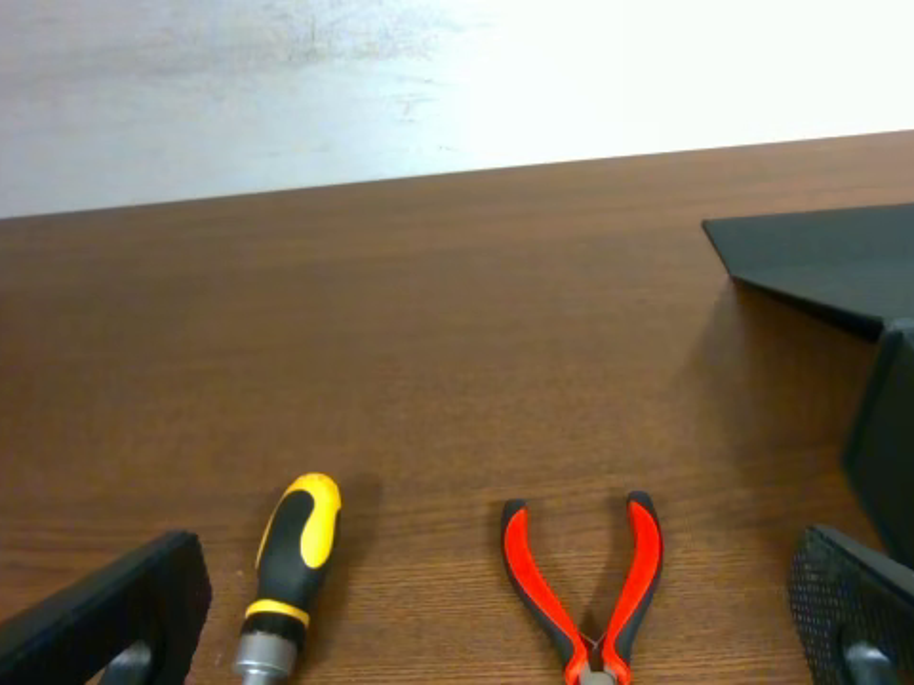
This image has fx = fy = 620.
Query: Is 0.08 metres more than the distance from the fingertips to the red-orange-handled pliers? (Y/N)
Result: N
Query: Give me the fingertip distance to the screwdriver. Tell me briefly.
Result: Roughly 0.183 metres.
